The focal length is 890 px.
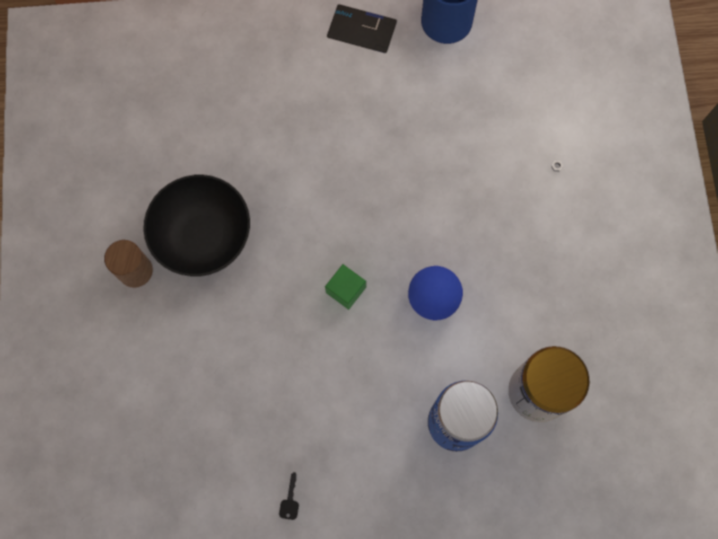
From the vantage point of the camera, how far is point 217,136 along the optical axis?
1.172 m

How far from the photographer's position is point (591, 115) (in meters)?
1.176

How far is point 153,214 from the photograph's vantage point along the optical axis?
110.8cm

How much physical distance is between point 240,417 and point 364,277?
0.231 meters

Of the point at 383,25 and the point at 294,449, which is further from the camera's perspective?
the point at 383,25

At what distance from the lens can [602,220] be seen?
1.138 m

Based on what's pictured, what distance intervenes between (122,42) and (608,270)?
0.711 m

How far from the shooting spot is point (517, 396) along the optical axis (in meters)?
1.025

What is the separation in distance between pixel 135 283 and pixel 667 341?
2.163 ft

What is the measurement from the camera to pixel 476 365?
1090 mm

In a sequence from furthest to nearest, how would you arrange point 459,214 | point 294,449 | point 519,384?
1. point 459,214
2. point 294,449
3. point 519,384

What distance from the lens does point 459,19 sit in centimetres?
114.7

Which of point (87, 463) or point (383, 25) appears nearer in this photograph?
point (87, 463)

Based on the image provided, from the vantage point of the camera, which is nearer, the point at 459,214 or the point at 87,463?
the point at 87,463

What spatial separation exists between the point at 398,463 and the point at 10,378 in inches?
19.09

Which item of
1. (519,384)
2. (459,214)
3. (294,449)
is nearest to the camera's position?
(519,384)

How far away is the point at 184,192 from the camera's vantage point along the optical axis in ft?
3.698

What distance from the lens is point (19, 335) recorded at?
1.105 m

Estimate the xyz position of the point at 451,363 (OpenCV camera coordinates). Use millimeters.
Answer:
(114, 115, 1091)

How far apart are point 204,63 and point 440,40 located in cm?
31.9

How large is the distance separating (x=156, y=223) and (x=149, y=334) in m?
0.139

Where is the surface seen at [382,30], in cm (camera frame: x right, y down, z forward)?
(3.2, -32.3, 121.0)

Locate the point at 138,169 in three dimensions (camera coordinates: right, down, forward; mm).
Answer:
(-287, -130, 1161)
